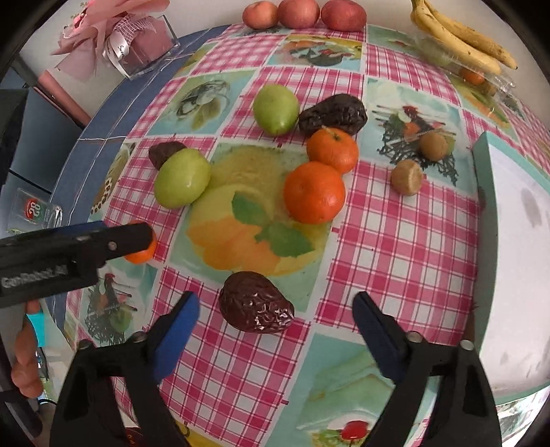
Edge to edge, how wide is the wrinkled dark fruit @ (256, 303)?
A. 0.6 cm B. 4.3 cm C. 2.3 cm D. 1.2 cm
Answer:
B. 4.3 cm
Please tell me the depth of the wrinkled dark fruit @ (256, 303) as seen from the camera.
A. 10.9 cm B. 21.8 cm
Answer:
A. 10.9 cm
